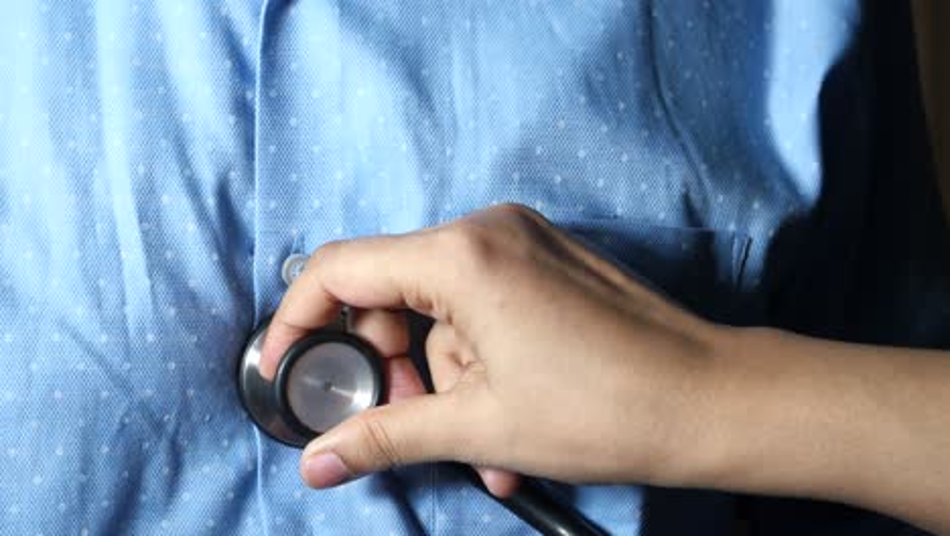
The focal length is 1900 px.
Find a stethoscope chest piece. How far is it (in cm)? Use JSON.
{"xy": [309, 384], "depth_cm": 63.6}
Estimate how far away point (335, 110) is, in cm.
66.9
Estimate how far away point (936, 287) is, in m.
0.820
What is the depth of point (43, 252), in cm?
63.3
